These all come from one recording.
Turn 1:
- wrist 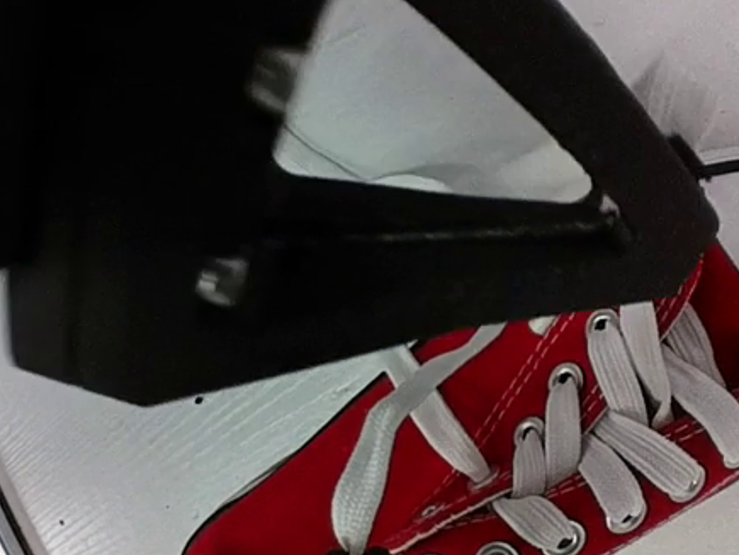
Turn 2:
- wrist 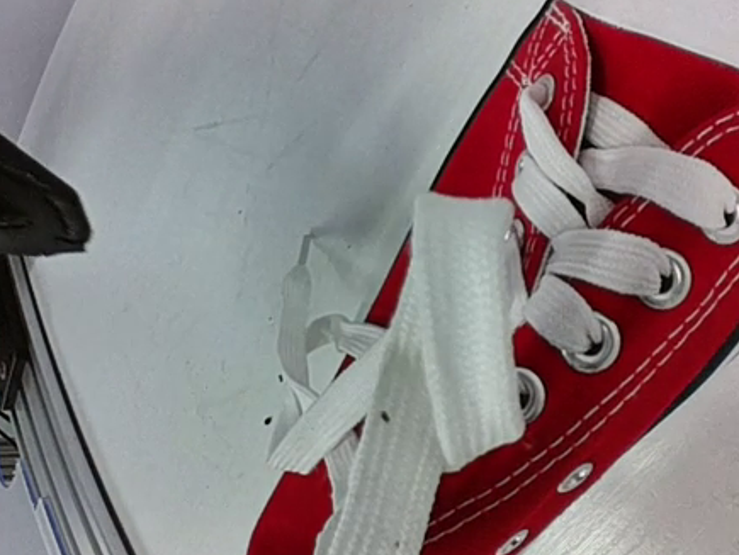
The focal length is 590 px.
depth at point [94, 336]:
329 mm
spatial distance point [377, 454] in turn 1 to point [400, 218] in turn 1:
91 mm
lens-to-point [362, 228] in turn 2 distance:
198 mm
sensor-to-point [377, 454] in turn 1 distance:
148 mm
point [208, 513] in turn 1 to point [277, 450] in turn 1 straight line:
42 mm
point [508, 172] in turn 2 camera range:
128 mm
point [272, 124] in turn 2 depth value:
238 mm
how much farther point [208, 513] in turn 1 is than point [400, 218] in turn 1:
131 mm
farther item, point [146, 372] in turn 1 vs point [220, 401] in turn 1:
point [220, 401] in turn 1
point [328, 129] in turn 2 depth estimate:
215 mm
